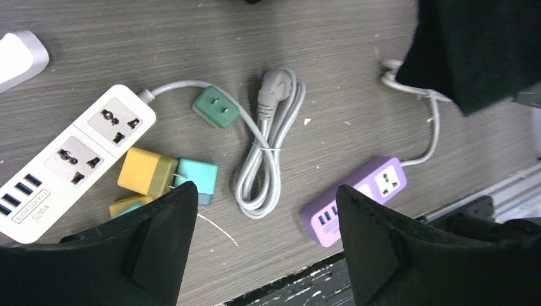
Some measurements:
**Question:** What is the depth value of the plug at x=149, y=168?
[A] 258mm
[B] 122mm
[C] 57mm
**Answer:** A

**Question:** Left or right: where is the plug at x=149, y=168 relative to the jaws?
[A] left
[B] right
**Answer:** A

